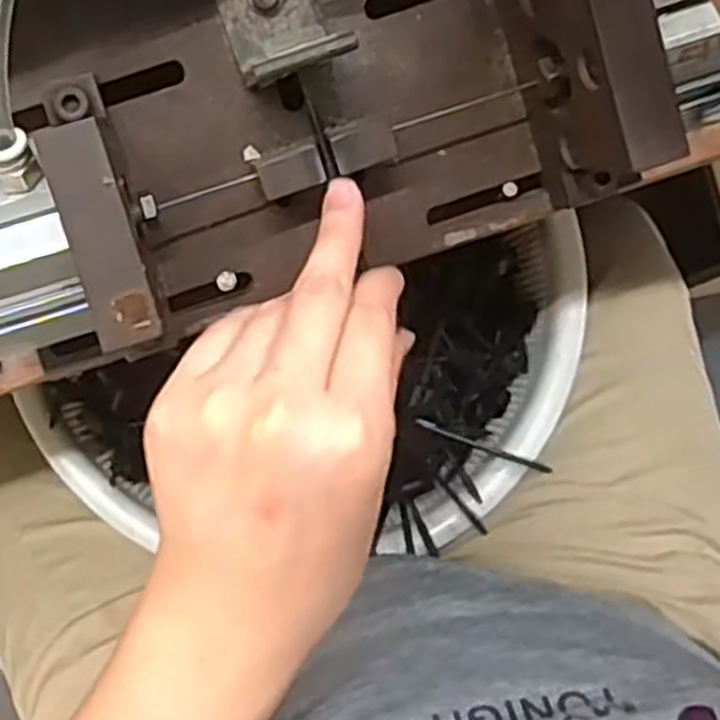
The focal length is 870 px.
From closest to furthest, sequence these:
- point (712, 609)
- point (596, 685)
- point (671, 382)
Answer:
point (596, 685)
point (712, 609)
point (671, 382)

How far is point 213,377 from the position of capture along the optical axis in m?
0.253

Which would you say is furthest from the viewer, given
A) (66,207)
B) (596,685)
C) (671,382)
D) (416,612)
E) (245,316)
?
(671,382)

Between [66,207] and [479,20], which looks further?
[479,20]

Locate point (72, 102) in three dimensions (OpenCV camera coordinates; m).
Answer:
(-0.099, -0.088, 0.281)

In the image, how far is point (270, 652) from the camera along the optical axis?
0.261 meters

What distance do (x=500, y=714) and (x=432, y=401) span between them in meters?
0.229

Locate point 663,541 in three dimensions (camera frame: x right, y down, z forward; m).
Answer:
(0.157, 0.092, 0.510)

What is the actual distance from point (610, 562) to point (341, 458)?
310mm

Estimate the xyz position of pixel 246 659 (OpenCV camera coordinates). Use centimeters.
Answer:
(-3.3, 8.2, 25.8)

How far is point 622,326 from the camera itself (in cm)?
57.7

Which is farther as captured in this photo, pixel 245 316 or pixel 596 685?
pixel 596 685

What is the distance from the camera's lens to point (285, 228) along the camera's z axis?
13.15 inches

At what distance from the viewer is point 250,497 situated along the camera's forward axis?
0.796ft

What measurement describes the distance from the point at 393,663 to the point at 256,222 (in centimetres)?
17.0

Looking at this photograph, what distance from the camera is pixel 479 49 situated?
332 millimetres

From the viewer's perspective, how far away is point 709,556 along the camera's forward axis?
514 millimetres

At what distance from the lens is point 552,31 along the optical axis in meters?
0.299

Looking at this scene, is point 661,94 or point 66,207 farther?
point 661,94

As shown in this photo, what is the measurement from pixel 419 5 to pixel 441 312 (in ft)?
0.788

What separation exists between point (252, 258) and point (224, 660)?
5.70 inches

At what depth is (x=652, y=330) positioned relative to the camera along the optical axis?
1.925 feet

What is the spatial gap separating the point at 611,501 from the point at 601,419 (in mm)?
50
